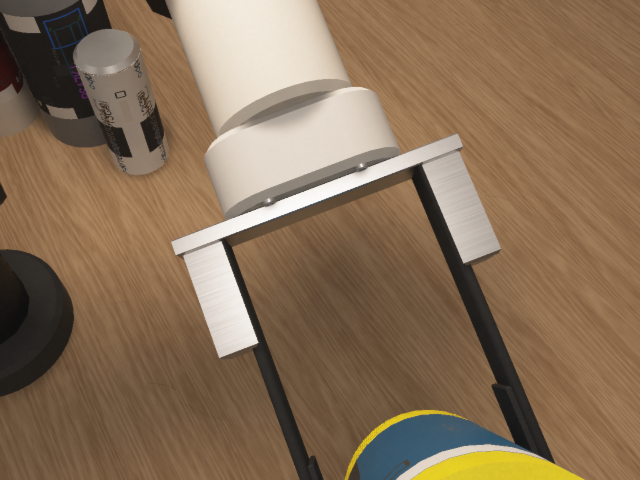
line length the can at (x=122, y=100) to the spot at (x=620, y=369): 45.5 centimeters
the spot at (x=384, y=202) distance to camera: 62.1 centimeters
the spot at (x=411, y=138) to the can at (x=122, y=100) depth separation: 11.1 centimeters
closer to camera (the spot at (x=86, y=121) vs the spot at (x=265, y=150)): The spot at (x=265, y=150)
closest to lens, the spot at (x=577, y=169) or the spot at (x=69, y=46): The spot at (x=69, y=46)
